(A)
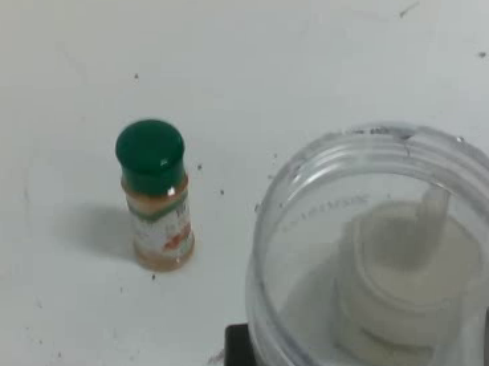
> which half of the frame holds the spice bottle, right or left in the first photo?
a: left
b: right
a
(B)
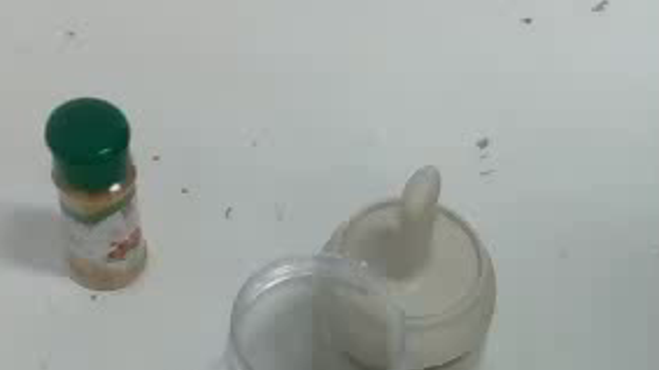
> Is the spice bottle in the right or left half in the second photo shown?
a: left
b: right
a
